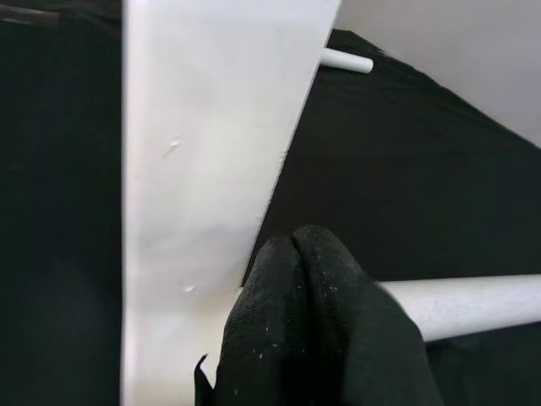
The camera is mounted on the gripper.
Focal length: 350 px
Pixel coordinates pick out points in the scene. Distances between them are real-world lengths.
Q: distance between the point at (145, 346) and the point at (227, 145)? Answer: ~3.3 in
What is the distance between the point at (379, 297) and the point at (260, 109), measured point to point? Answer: Approximately 2.1 in.
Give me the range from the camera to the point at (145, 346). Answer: 4.9 in.
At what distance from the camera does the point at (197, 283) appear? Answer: 4.4 in or so.
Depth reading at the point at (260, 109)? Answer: I'd estimate 3.4 in.
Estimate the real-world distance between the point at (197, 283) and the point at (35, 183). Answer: It's about 8.4 in.
